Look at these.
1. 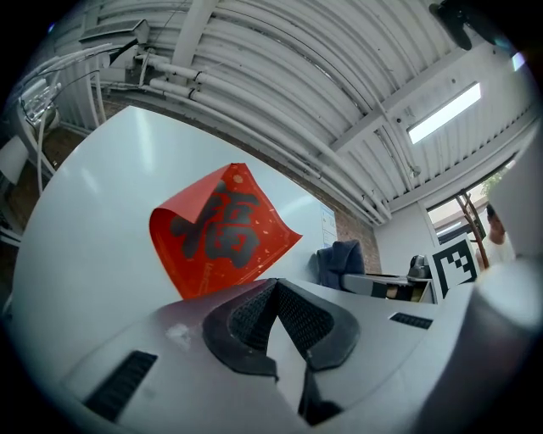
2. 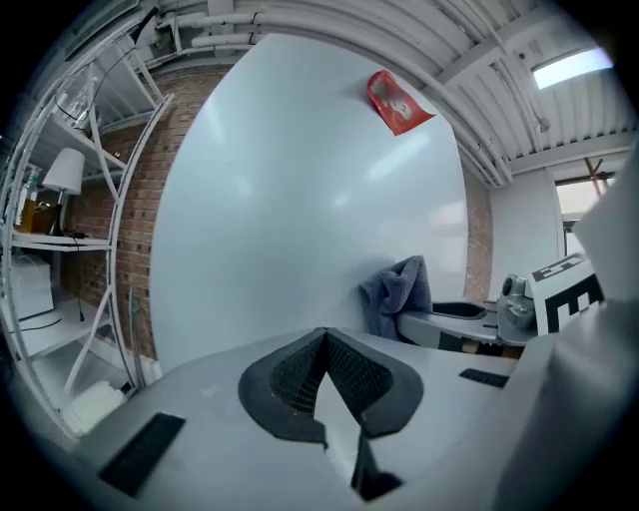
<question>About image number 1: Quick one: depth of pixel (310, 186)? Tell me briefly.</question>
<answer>About 152.8 centimetres from the camera.</answer>
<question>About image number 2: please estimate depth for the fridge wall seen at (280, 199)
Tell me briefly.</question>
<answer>Around 13.8 centimetres.</answer>
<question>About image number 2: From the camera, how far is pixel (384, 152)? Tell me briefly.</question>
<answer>17.8 centimetres.</answer>
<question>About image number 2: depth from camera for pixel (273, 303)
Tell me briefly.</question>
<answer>About 13.7 centimetres from the camera.</answer>
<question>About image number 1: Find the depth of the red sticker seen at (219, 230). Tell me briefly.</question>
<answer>The red sticker seen at (219, 230) sits about 13.1 centimetres away.</answer>
